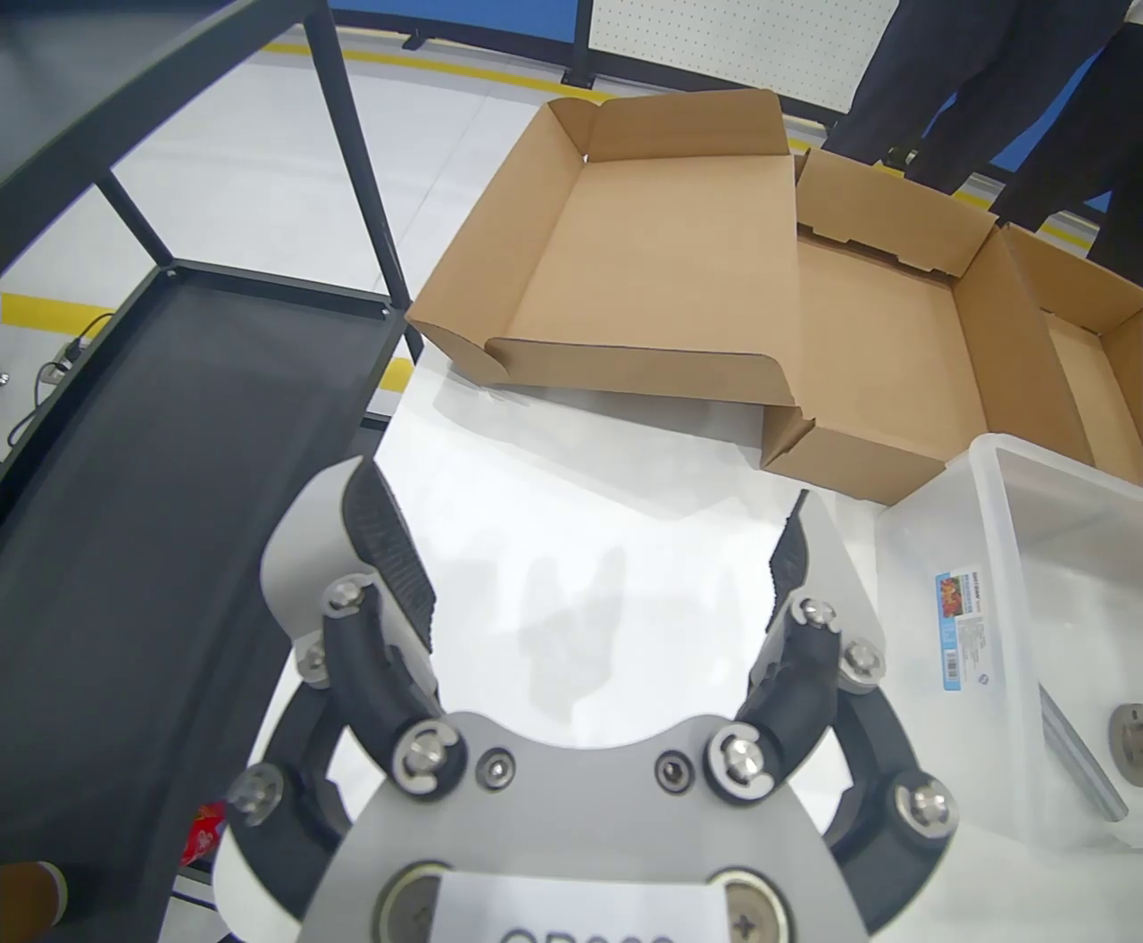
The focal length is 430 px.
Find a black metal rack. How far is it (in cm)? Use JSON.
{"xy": [145, 496], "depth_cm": 42.9}
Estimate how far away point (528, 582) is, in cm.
26.2
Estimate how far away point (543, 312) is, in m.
0.334
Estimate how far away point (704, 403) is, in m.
0.322
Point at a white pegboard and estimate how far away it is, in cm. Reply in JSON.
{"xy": [807, 50], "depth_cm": 131.3}
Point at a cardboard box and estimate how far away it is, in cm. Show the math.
Pixel: (629, 254)
Edges: (449, 247), (795, 247)
Size in the image = 795 - 449 = 346 px
Real size ≈ 25.2 cm
Depth = focal length · real size / size in the image = 430 · 25.2 / 346 = 31.3 cm
